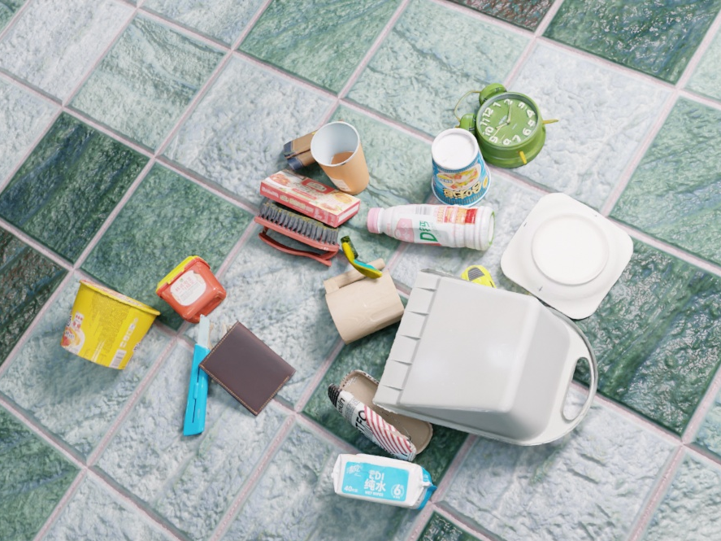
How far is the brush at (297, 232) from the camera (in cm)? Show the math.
Edge pixels: (256, 216), (338, 252)
Actual size parallel to the image plane: about 14.6 cm
Apparent size = sqrt((338 - 256)^2 + (252 - 216)^2) = 90 px
Focal length: about 750 px
Depth = focal length * actual size / apparent size = 750 * 14.6 / 90 = 121.7 cm
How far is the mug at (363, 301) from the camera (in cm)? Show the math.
Edge pixels: (330, 314), (395, 286)
Actual size parallel to the image plane: about 11.0 cm
Apparent size = sqrt((395 - 330)^2 + (314 - 286)^2) = 71 px
Depth = focal length * actual size / apparent size = 750 * 11.0 / 71 = 116.2 cm
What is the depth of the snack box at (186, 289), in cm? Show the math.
Edge pixels: (165, 301), (208, 264)
Actual size parallel to the image plane: about 9.3 cm
Apparent size = sqrt((208 - 165)^2 + (301 - 264)^2) = 57 px
Depth = focal length * actual size / apparent size = 750 * 9.3 / 57 = 122.4 cm
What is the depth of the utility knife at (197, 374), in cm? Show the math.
Edge pixels: (208, 318), (191, 435)
Actual size parallel to the image plane: about 18.7 cm
Apparent size = sqrt((208 - 191)^2 + (435 - 318)^2) = 118 px
Depth = focal length * actual size / apparent size = 750 * 18.7 / 118 = 118.9 cm
